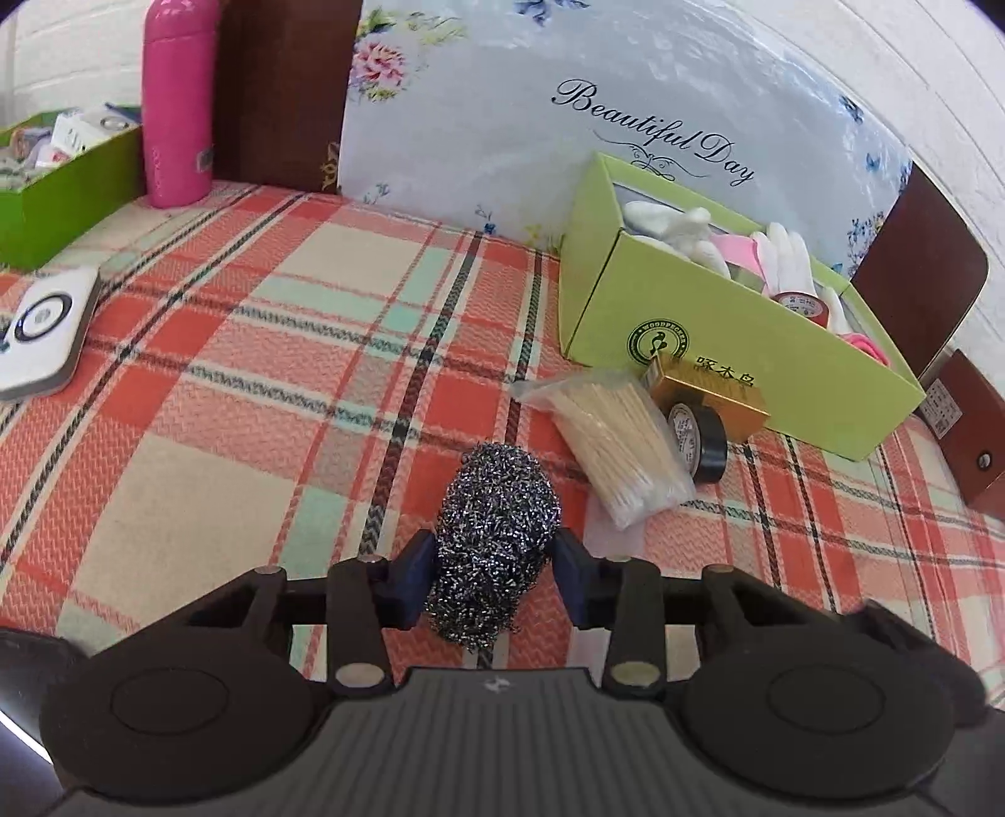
1. Viewed in portrait after an anticlockwise quarter-turn, does the pink bottle near (176, 105) lie toward the top or bottom?
bottom
2. If the camera pans right, does the black tape roll leave the frame later or earlier than whatever is at the centre right now?
later
3. If you average the pixel positions of the steel wool scourer and the pink bottle near (176, 105), is the result to the left or right of the pink bottle near (176, 105)?
right
4. Turning the camera which way, right or left, would succeed in moving the plaid cloth near (252, 377) toward the centre of the frame?
left
